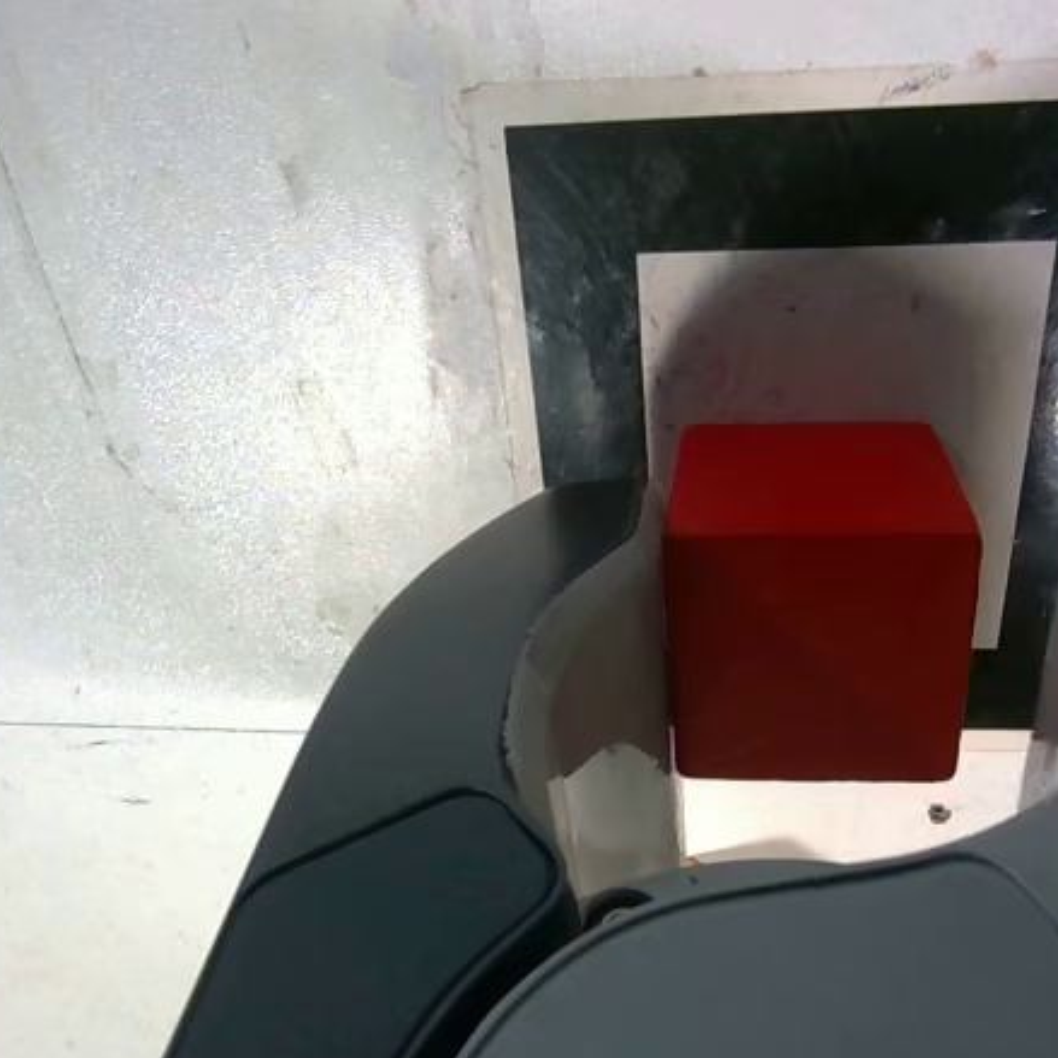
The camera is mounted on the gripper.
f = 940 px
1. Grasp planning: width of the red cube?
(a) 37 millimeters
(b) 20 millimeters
a
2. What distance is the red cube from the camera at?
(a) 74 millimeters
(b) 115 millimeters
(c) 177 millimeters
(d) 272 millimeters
b
